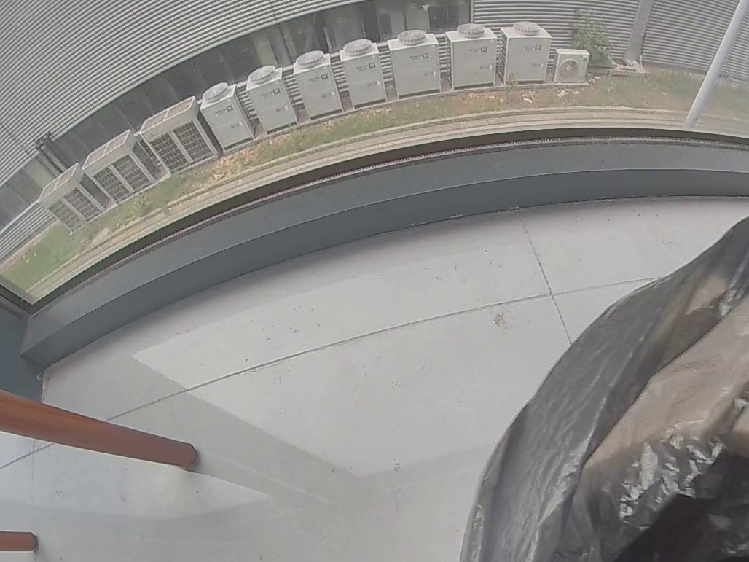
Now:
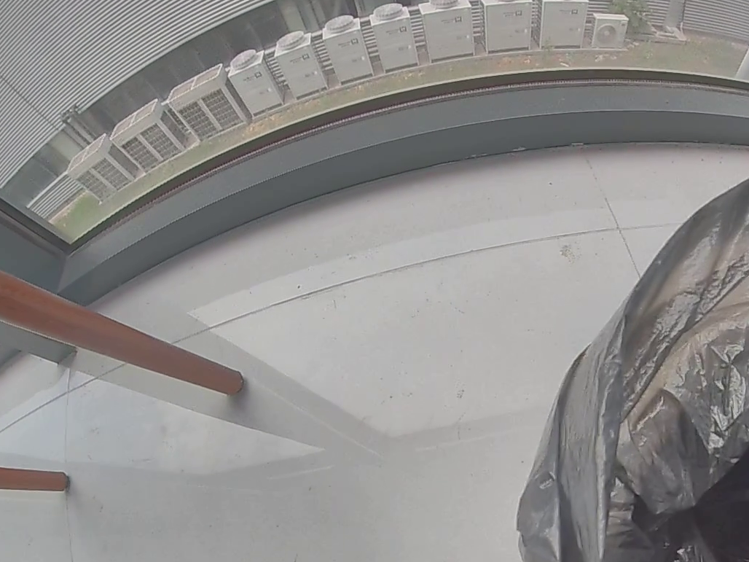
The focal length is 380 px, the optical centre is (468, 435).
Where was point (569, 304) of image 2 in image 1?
[501, 374]
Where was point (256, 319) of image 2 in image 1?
[208, 390]
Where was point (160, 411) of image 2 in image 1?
[121, 477]
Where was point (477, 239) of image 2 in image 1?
[415, 311]
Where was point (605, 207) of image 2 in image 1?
[540, 273]
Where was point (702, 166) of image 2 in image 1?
[638, 223]
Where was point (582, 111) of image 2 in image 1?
[517, 177]
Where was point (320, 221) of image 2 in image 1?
[267, 293]
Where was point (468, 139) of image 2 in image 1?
[407, 210]
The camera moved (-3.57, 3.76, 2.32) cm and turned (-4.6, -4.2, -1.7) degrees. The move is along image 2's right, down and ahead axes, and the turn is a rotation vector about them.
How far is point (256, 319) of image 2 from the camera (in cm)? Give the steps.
Same point in image 1: (208, 390)
Lens distortion: too large to triangulate
Depth: about 39.0 cm
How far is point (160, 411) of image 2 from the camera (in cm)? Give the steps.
Same point in image 1: (121, 477)
Lens distortion: too large to triangulate
Depth: about 38.2 cm
